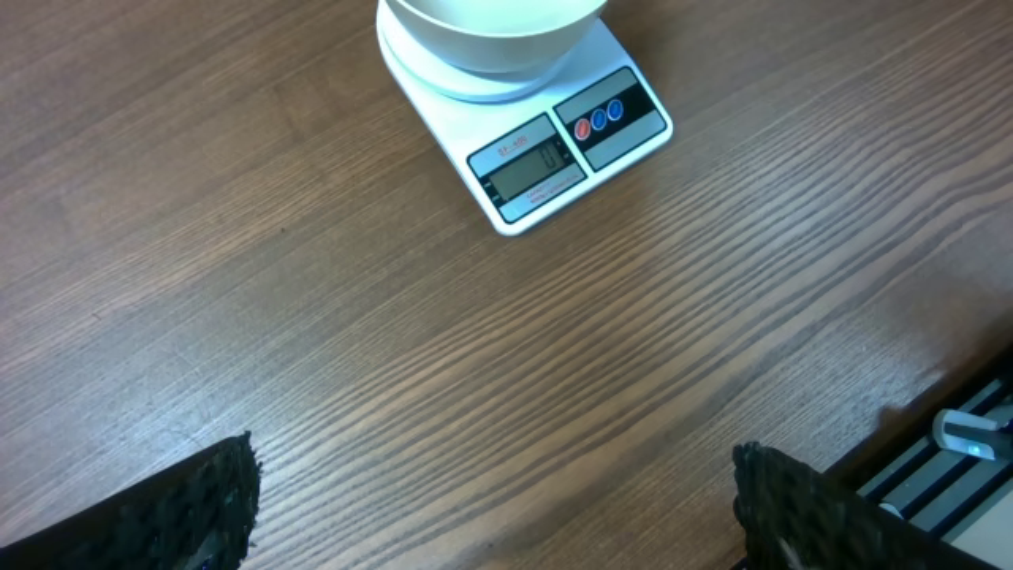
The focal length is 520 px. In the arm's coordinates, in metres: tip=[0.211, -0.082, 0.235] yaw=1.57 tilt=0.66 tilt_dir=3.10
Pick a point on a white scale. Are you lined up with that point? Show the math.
White scale: at (546, 151)
Where the gripper would land if it went straight down: (491, 413)
Offset right in the picture ~ 0.036 m
Offset up in the picture ~ 0.177 m
Picture right, in the arm's axes = (cos(yaw), sin(yaw)) = (cos(1.57), sin(1.57)) = (0.001, 1.000)
Picture up, in the arm's axes = (-sin(yaw), cos(yaw)) = (-1.000, 0.001)
Move = offset right * picture right + offset up * picture up = 0.036 * (0.001, 1.000) + 0.177 * (-1.000, 0.001) = (-0.177, 0.036) m
Goal = tip + move = (0.211, -0.082) + (-0.177, 0.036) = (0.034, -0.046) m
Distance to move = sqrt((-0.177)**2 + 0.036**2) = 0.181 m
Lined up (within 0.02 m)? 0.181 >= 0.02, so no
